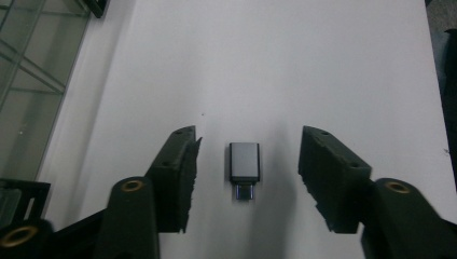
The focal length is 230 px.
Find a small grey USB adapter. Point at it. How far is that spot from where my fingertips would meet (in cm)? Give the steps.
Where the fingertips would meet: at (248, 145), depth ~ 11.4 cm
Small grey USB adapter: at (245, 159), depth ~ 11.1 cm
Ahead = object depth - fingertip depth = 11.1 - 11.4 = -0.3 cm
Right of the fingertips ~ -0.2 cm
Down from the fingertips ~ 0.7 cm
Straight-line distance = sqrt(ahead**2 + right**2 + down**2) = sqrt((-0.3)**2 + (-0.2)**2 + 0.7**2) = 0.8 cm
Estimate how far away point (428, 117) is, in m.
0.129
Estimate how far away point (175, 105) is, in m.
0.125
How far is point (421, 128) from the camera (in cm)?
12.7
